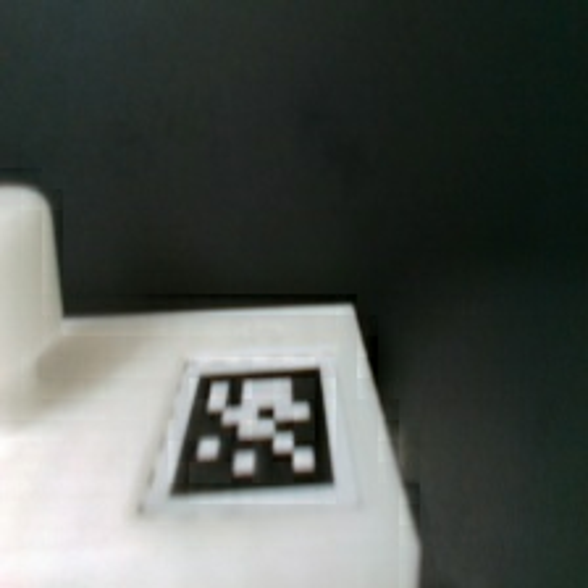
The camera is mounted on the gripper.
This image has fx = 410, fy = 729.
### how far away is pixel <431, 85> from the camera in this shot
0.084 metres

### please estimate depth for pixel <263, 61>
0.083 metres

### What depth does the camera see pixel <93, 216> at?
0.089 metres

### How far is pixel <500, 544> from where the picture was taken?
0.102 metres

### what depth is pixel <510, 510> at
0.100 metres

### Pixel <185, 245> is less than 0.2 metres from camera, true?
yep

### what depth is pixel <492, 119> at
0.085 metres

